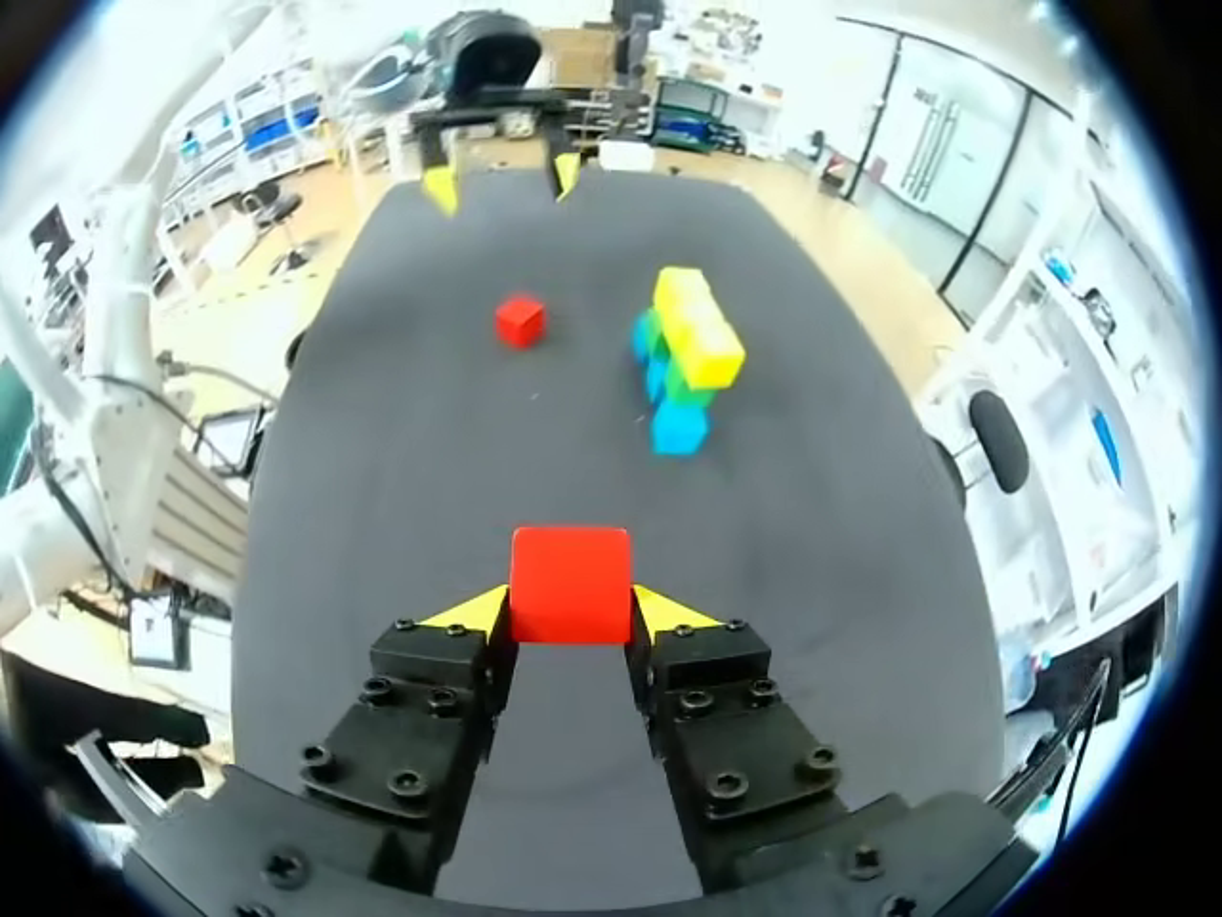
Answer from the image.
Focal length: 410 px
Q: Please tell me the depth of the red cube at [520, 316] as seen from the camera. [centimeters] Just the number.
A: 33
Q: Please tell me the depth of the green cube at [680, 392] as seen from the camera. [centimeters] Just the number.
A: 27
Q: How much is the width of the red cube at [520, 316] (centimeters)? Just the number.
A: 4
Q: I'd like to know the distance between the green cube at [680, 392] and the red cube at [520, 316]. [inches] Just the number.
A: 6
